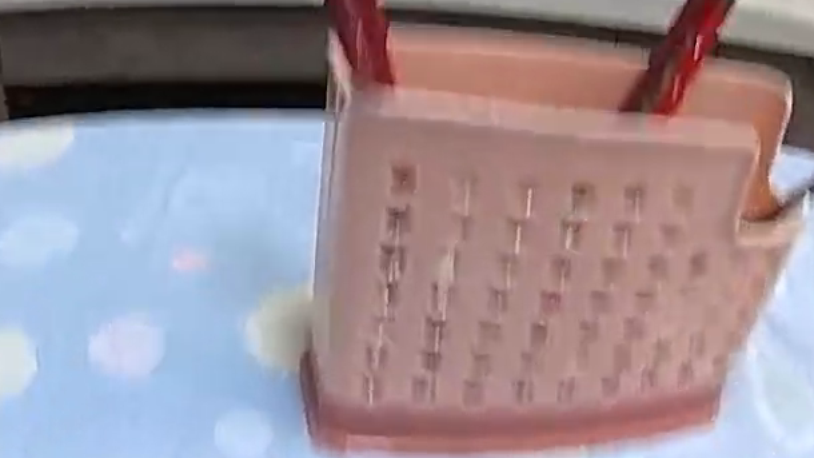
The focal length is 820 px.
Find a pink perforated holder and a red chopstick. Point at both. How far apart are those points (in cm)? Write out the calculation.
Pink perforated holder: pixel (543, 266), depth ≈ 26.8 cm
Red chopstick: pixel (669, 74), depth ≈ 28.6 cm
Offset across the image ≈ 9.1 cm
Depth offset = 28.6 − 26.8 = 1.8 cm
Total distance = √(offset across the image² + depth offset²) = √(9.1² + 1.8²) = 9.3 cm
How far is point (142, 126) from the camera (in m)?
0.481
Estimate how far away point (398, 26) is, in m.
0.710
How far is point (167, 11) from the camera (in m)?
0.672
